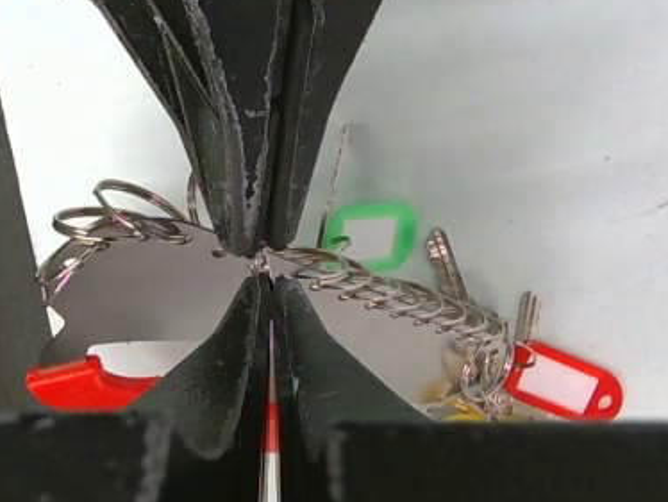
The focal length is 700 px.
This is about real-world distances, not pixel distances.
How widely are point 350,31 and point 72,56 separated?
14.7 centimetres

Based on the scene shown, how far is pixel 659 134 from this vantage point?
0.254 metres

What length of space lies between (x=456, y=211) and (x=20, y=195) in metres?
0.150

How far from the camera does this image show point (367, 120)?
23.7 cm

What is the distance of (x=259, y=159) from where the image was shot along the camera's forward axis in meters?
0.119

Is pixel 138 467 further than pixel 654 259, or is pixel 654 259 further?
pixel 654 259

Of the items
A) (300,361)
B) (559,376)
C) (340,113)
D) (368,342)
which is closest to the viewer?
(300,361)

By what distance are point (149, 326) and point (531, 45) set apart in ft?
0.519

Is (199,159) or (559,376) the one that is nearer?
(199,159)

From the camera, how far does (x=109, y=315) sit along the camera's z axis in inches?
7.23

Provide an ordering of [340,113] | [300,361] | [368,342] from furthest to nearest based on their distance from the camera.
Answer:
[340,113] > [368,342] > [300,361]

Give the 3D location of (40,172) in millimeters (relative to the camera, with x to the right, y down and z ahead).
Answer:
(-98, -26, 225)

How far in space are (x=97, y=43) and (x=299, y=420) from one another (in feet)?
0.602

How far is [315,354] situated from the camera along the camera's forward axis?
0.099m

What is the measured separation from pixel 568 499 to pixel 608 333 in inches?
9.74

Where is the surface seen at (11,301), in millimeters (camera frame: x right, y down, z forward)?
(-112, 18, 235)

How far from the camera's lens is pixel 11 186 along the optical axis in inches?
8.94

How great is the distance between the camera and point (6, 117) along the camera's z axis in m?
0.220

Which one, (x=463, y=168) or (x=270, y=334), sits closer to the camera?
(x=270, y=334)

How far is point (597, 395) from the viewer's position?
26.4 cm

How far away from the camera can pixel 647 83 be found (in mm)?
250

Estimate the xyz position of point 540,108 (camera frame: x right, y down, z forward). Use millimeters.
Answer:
(71, -50, 246)

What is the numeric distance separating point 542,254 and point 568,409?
5.7 centimetres
